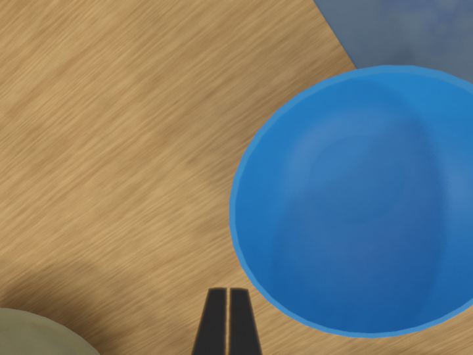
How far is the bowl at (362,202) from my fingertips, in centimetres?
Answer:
13.5 cm.
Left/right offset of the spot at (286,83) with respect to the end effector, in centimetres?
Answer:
2.9 cm to the right.
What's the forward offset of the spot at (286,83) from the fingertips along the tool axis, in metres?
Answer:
0.128 m.
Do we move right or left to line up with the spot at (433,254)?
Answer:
Right.
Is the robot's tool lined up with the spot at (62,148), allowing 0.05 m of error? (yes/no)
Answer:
No.
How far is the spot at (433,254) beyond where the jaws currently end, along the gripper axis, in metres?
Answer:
0.074 m.
